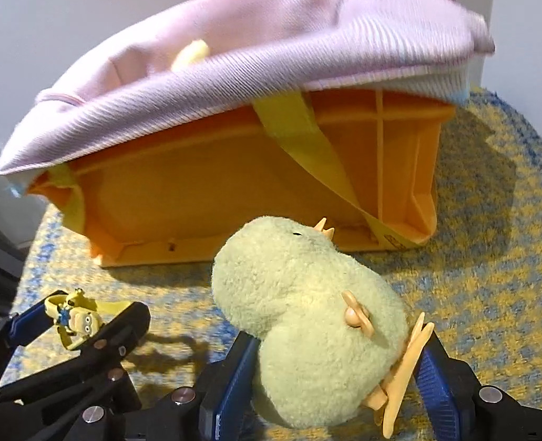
depth at pixel (541,190): 210 mm
which farther pixel (142,174) or pixel (533,382): pixel (142,174)
depth to pixel (98,219): 259 mm
